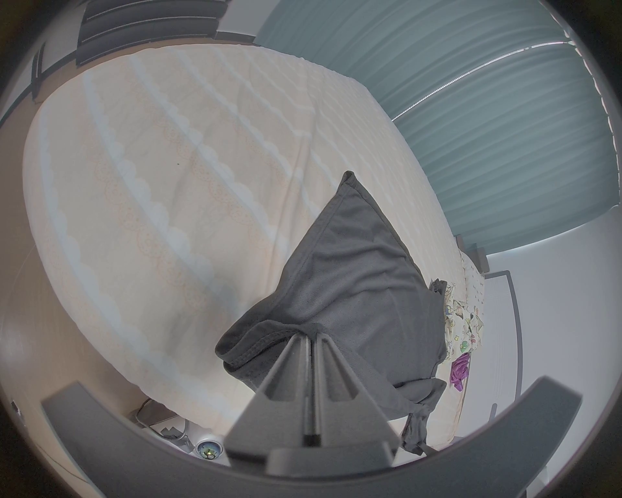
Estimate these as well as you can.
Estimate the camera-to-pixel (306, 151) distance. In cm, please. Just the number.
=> 22.4
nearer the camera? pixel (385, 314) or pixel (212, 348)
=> pixel (212, 348)
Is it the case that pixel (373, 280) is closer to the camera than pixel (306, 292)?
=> nope
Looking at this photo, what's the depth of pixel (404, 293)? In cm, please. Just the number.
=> 29.9
